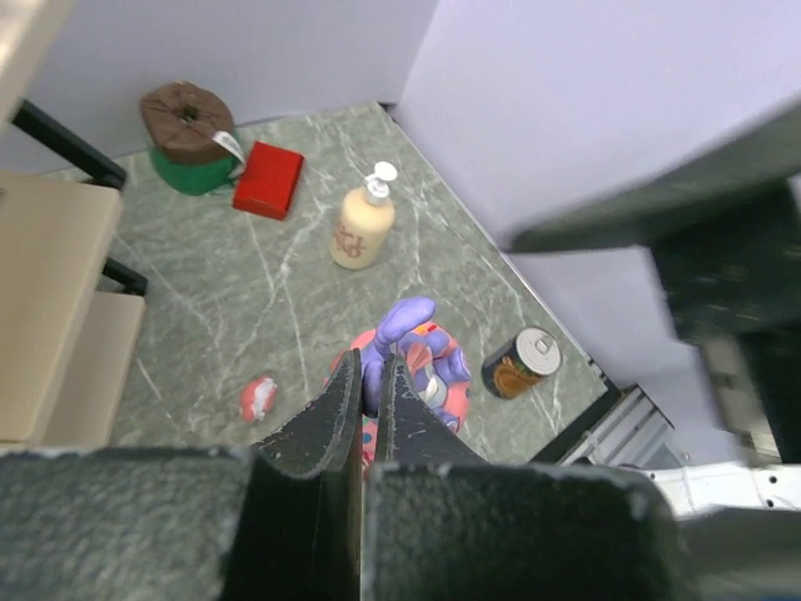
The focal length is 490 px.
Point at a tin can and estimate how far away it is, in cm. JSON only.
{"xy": [530, 357], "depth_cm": 66.7}
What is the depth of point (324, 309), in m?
0.72
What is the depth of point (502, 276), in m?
0.87
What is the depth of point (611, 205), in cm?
12.9
